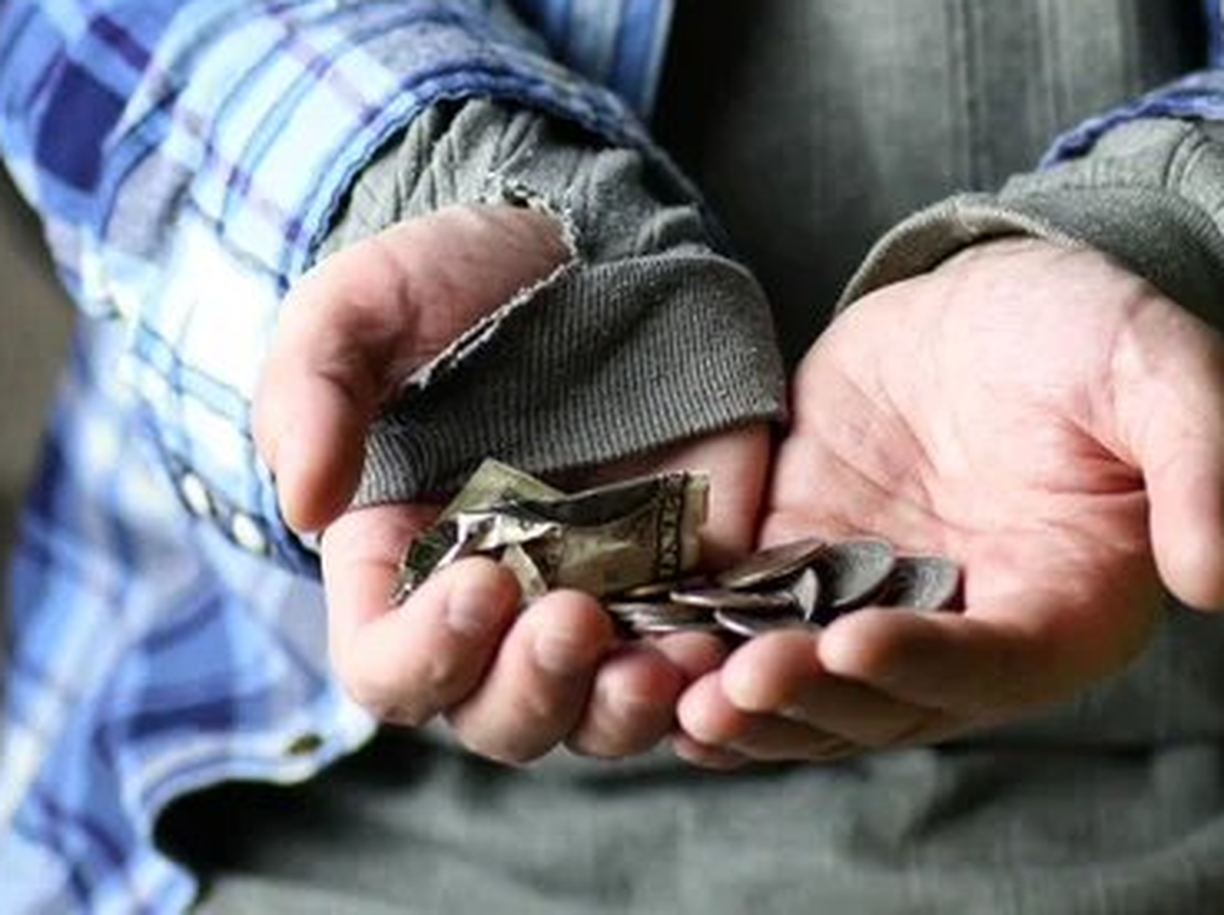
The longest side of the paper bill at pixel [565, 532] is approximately 8 cm.
